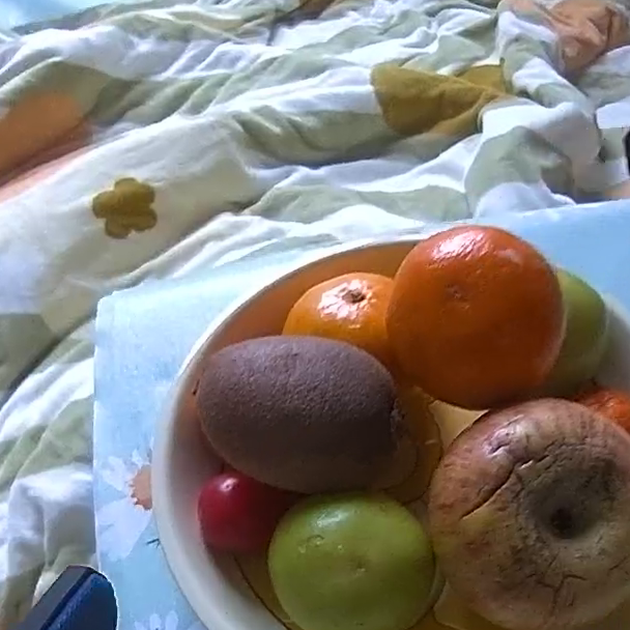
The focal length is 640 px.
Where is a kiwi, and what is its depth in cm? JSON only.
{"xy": [303, 414], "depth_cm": 18.4}
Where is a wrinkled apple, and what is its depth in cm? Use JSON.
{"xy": [546, 516], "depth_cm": 17.0}
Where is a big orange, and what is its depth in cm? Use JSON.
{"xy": [474, 316], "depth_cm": 18.5}
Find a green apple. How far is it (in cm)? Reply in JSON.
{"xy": [354, 573], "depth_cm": 17.5}
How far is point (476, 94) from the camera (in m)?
0.662
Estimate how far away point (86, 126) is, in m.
0.665
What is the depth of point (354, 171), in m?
0.644
